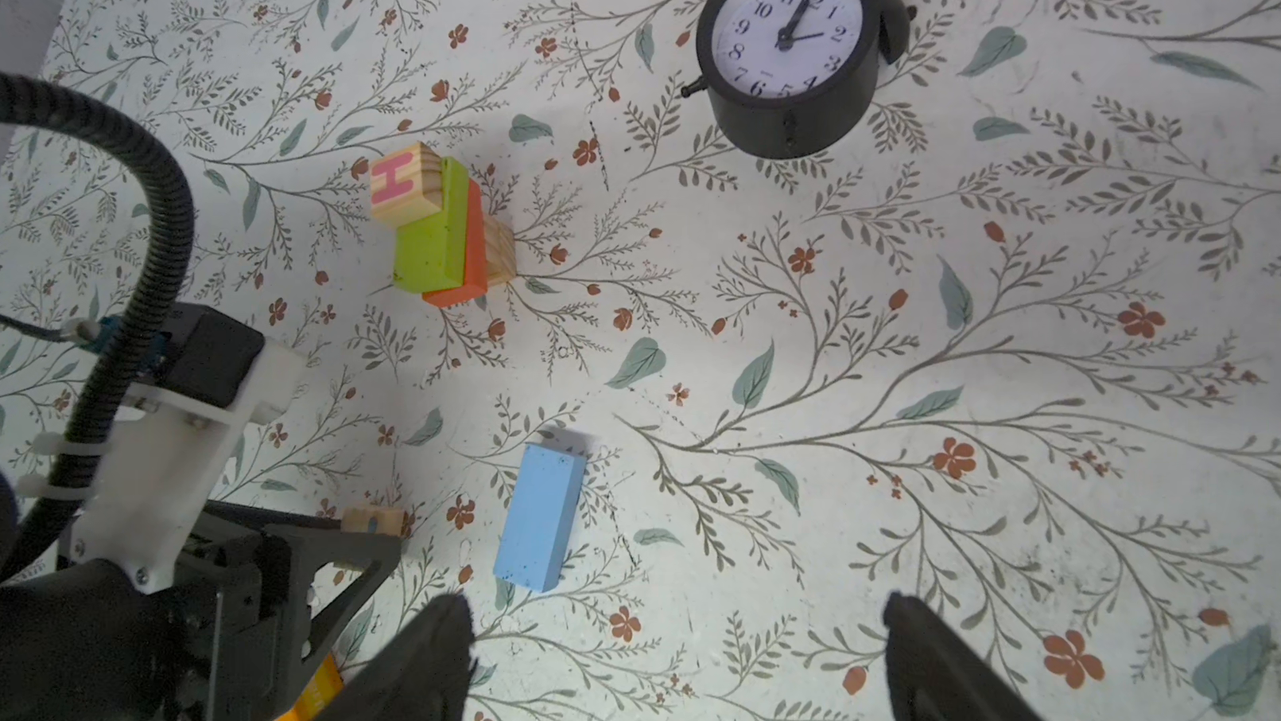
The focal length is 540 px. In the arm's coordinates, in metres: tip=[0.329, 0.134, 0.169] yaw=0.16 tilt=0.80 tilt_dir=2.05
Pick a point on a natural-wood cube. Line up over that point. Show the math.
Natural-wood cube: pixel (405, 174)
Spot straight below the gripper: (783, 546)
Offset right in the image ≈ -0.156 m
Offset up in the image ≈ 0.157 m
Image right, in the arm's axes = (cos(yaw), sin(yaw)) = (cos(0.16), sin(0.16)) = (0.987, 0.159)
Image up, in the arm's axes = (-sin(yaw), cos(yaw)) = (-0.159, 0.987)
Move = offset right × image right + offset up × image up = -0.156 × (0.987, 0.159) + 0.157 × (-0.159, 0.987) = (-0.179, 0.130) m
Target = tip + move = (0.329, 0.134) + (-0.179, 0.130) = (0.150, 0.264) m
Length of the move = √((-0.179)² + 0.130²) = 0.221 m
Lined up already (within 0.02 m)? 0.221 ≥ 0.02, so no
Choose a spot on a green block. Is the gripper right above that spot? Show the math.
Green block: pixel (432, 241)
Spot straight below the gripper: (783, 546)
Offset right in the image ≈ -0.151 m
Offset up in the image ≈ 0.131 m
Image right, in the arm's axes = (cos(yaw), sin(yaw)) = (cos(0.16), sin(0.16)) = (0.987, 0.159)
Image up, in the arm's axes = (-sin(yaw), cos(yaw)) = (-0.159, 0.987)
Move = offset right × image right + offset up × image up = -0.151 × (0.987, 0.159) + 0.131 × (-0.159, 0.987) = (-0.170, 0.105) m
Target = tip + move = (0.329, 0.134) + (-0.170, 0.105) = (0.159, 0.239) m
Length of the move = √((-0.170)² + 0.105²) = 0.200 m
Lined up (within 0.02 m)? 0.200 ≥ 0.02, so no
